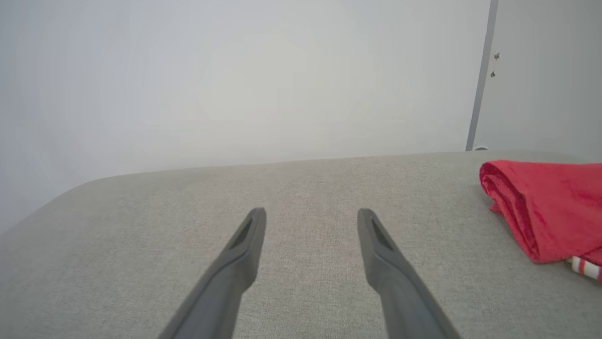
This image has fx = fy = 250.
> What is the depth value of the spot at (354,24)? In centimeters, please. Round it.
52 centimeters.
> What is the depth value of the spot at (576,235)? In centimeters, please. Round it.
20 centimeters.
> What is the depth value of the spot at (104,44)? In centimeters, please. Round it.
64 centimeters.
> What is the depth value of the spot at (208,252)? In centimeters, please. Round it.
28 centimeters.
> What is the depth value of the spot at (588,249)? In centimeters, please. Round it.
19 centimeters.
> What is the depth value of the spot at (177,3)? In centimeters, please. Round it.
57 centimeters.
